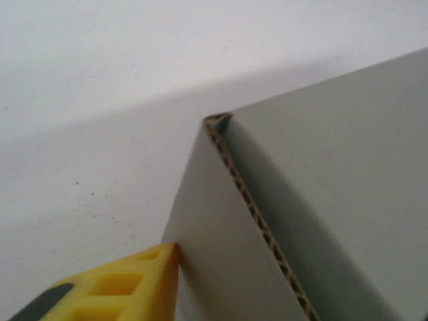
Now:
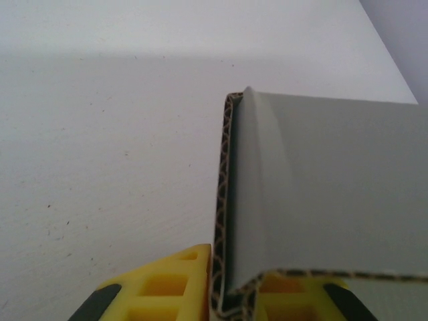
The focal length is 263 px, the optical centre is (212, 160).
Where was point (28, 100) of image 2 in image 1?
[60, 115]
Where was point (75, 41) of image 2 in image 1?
[88, 67]
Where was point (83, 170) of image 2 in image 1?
[104, 156]
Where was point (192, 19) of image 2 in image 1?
[184, 23]
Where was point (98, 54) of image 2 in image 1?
[106, 72]
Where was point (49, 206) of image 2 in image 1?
[82, 184]
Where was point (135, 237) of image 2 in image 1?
[151, 200]
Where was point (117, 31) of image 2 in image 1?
[119, 51]
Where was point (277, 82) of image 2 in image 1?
[280, 53]
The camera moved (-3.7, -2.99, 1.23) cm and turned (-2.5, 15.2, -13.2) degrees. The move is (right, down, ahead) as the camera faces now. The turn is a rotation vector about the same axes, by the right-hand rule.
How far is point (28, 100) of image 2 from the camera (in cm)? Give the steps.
Match in image 1: (60, 115)
Lens distortion: small
Corrected for the turn = (60, 115) rotated by (2.5, -15.2, 13.2) degrees = (-34, 41)
Parallax in x = -34 - 28 = -62 px
Pixels from centre = -34 - 212 = -246 px
Depth = (focal length * move right - pixels from centre * move ahead) / parallax = (263 * (-3.7) - (-246) * 1.23) / (-62) = (-973.1 - (-302.58)) / (-62) = -670.52 / (-62) = 10.8 cm
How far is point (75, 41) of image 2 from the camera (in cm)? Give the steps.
Match in image 1: (88, 67)
Lens distortion: small
Corrected for the turn = (88, 67) rotated by (2.5, -15.2, 13.2) degrees = (18, -4)
Parallax in x = 18 - 75 = -57 px
Pixels from centre = 18 - 212 = -194 px
Depth = (focal length * move right - pixels from centre * move ahead) / parallax = (263 * (-3.7) - (-194) * 1.23) / (-57) = (-973.1 - (-238.62)) / (-57) = -734.48 / (-57) = 12.9 cm
